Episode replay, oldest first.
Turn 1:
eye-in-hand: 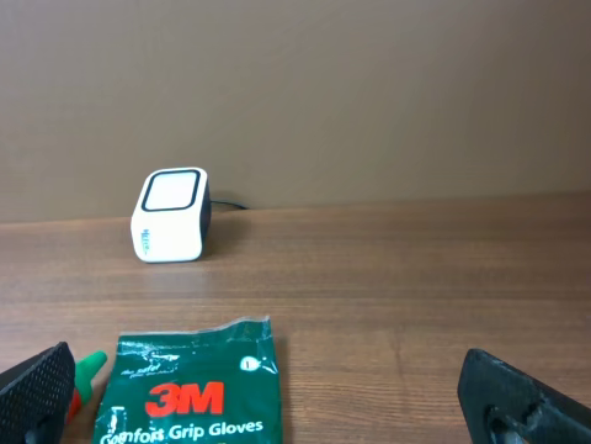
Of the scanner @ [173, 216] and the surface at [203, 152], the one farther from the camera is the surface at [203, 152].
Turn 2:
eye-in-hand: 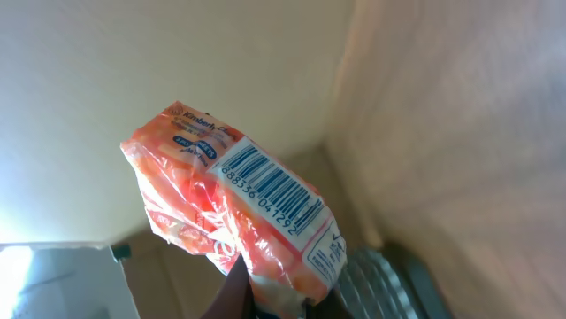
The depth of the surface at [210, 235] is 8.9 cm.
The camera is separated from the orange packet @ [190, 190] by 7.9 cm.
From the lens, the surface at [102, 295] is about 221.2 cm away.
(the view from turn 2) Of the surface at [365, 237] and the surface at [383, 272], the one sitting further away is the surface at [365, 237].
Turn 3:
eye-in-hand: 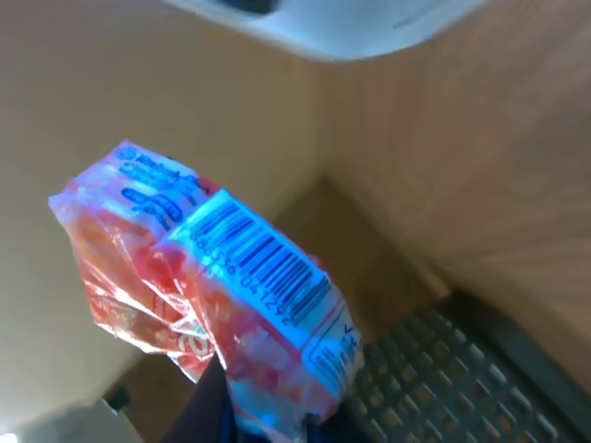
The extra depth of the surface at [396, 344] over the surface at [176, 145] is 18.8 cm.
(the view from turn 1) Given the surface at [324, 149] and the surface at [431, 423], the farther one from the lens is the surface at [324, 149].
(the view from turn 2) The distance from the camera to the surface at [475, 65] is 19.5 cm.
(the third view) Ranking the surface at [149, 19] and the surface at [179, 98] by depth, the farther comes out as the surface at [179, 98].
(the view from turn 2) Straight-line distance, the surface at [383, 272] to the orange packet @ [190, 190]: 45.4 cm.
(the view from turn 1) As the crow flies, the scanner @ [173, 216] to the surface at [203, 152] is 15.2 cm.
